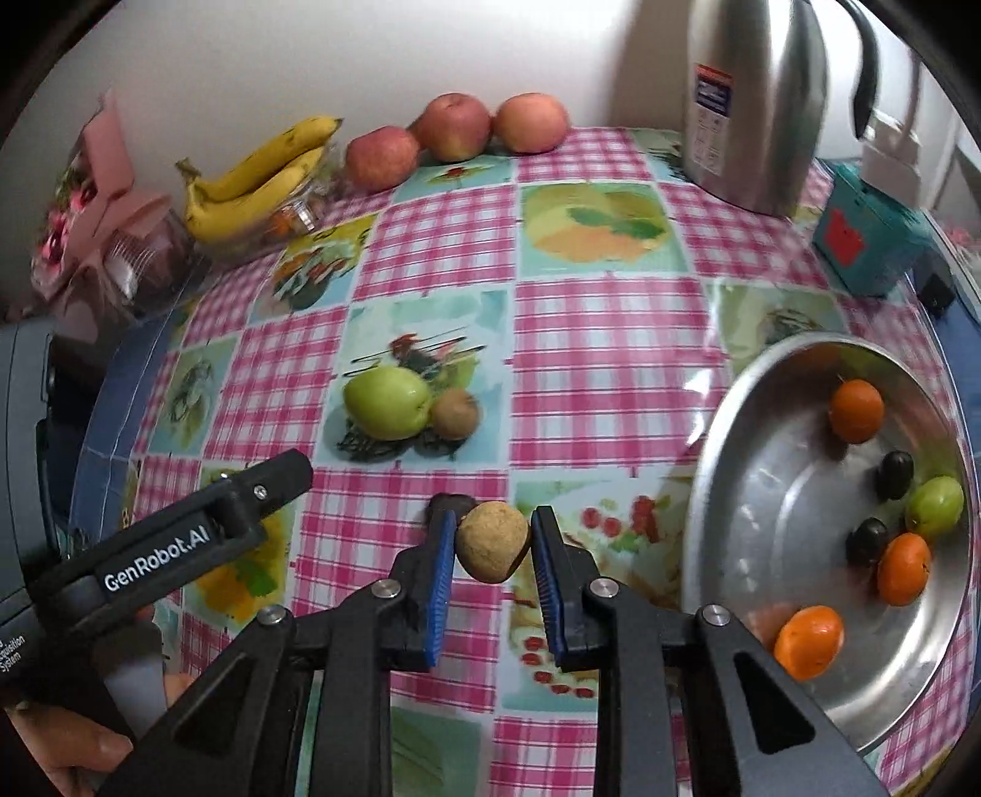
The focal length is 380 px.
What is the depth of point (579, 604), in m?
0.08
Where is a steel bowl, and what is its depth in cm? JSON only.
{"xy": [778, 491], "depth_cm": 14.9}
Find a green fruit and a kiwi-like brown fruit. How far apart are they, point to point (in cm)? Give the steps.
Green fruit: at (386, 400), depth ≈ 18.0 cm
Kiwi-like brown fruit: at (454, 416), depth ≈ 18.2 cm
Offset in the image plane ≈ 3.5 cm
Depth offset = 18.2 − 18.0 = 0.2 cm
Total distance = √(offset in the image plane² + depth offset²) = √(3.5² + 0.2²) = 3.5 cm
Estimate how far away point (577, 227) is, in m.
0.24
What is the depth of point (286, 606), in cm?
18.1
